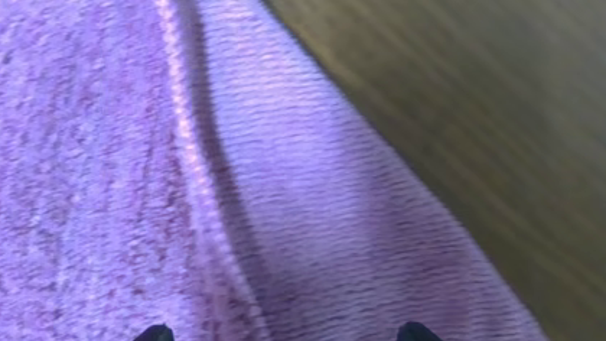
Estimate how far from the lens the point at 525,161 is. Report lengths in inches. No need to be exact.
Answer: About 7 in.
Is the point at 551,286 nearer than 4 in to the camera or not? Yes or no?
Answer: No.
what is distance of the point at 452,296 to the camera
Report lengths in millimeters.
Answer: About 137 mm.
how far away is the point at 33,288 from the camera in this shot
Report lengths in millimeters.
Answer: About 112 mm.
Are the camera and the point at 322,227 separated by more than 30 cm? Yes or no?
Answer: No.
